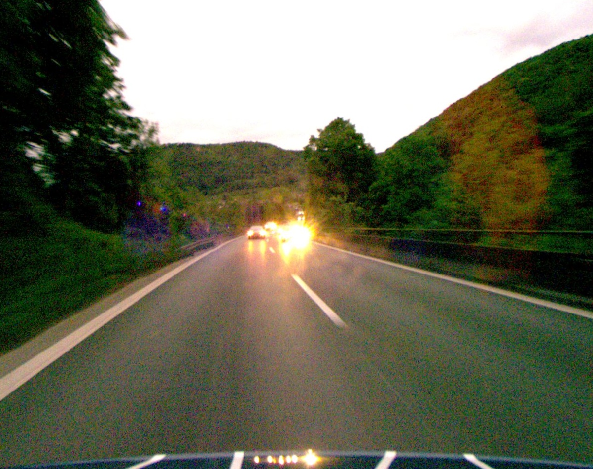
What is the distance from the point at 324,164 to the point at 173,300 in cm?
6085

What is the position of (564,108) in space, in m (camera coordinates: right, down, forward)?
(25.70, -12.17, 46.93)

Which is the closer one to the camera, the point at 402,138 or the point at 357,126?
the point at 402,138

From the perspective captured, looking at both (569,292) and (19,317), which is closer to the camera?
(19,317)

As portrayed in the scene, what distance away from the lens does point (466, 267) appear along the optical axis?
1211 centimetres

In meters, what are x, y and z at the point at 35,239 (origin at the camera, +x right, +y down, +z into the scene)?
(-9.58, 0.17, 15.45)

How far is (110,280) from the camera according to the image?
1129 centimetres

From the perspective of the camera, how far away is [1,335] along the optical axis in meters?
5.94

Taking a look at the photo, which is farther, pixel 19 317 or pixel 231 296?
pixel 231 296

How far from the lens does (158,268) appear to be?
626 inches

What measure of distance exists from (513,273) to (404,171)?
40.4 metres

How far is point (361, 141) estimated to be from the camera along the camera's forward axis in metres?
66.4

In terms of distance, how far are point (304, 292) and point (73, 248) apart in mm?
10217

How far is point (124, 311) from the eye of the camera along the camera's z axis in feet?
27.6

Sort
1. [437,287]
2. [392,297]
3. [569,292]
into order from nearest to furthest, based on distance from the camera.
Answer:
[569,292], [392,297], [437,287]

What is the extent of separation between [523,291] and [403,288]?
2376 millimetres

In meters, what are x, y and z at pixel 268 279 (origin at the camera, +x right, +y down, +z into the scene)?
(-0.83, 1.29, 12.84)

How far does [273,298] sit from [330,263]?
8226mm

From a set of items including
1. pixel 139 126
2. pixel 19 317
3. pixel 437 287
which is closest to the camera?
pixel 19 317

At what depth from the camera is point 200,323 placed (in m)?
7.42

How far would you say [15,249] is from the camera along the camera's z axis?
12442mm

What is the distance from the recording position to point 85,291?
383 inches

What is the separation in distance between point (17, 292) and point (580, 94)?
50211 mm
